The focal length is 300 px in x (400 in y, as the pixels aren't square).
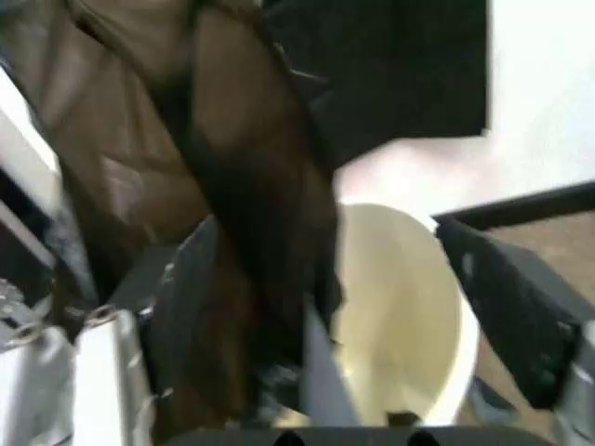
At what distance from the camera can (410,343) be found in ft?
1.460

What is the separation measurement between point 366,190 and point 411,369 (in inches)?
10.53

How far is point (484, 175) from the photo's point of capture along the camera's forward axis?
1.811ft

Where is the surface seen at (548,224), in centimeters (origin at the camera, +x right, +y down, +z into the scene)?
(47.5, -0.1, 55.9)

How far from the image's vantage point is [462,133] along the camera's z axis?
47.5 centimetres

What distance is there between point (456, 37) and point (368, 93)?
0.419 feet

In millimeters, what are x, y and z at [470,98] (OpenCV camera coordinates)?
(259, -140, 440)

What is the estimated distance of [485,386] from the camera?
17.19 inches

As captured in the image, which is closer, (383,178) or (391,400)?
(391,400)

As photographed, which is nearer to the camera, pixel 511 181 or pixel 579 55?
pixel 579 55

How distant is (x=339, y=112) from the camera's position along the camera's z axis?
1.623ft

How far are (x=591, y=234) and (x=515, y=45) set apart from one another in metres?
0.299

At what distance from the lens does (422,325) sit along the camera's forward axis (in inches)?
16.11

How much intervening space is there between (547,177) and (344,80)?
393 millimetres

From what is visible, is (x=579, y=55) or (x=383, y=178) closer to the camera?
(x=579, y=55)

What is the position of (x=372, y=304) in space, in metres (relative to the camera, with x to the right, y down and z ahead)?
(0.121, 0.092, 0.468)

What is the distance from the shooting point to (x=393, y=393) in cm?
45.7

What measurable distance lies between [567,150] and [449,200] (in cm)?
18.7

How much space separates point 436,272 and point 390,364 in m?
0.171

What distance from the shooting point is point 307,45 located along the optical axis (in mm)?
446

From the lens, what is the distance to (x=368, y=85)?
464 millimetres
